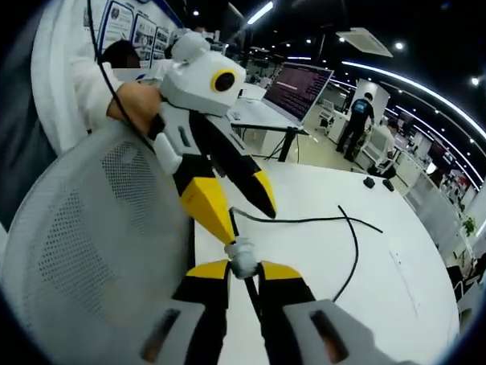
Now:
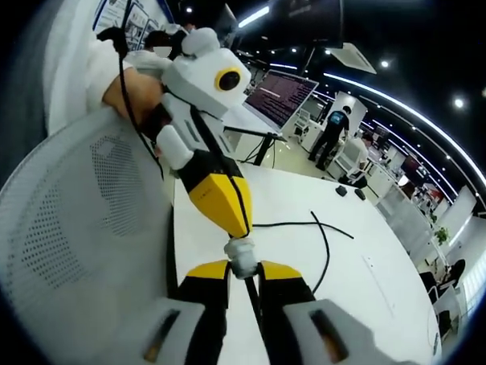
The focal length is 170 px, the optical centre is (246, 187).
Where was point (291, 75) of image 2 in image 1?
[306, 66]
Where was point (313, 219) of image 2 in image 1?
[341, 214]
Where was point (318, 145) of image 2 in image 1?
[345, 135]
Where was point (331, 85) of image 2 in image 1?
[350, 73]
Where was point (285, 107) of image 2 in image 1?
[303, 99]
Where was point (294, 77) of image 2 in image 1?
[309, 68]
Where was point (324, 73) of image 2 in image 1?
[342, 61]
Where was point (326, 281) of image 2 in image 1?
[353, 280]
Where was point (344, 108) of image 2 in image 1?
[366, 96]
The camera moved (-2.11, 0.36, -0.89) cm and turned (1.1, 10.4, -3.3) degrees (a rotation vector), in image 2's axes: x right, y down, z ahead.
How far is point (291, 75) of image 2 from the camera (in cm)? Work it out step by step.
Same point in image 1: (306, 66)
Lens distortion: too large to triangulate
Depth by eye ≈ 59.3 cm
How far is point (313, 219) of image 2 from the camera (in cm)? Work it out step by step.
Same point in image 1: (341, 214)
Lens distortion: too large to triangulate
Depth by eye ≈ 52.7 cm
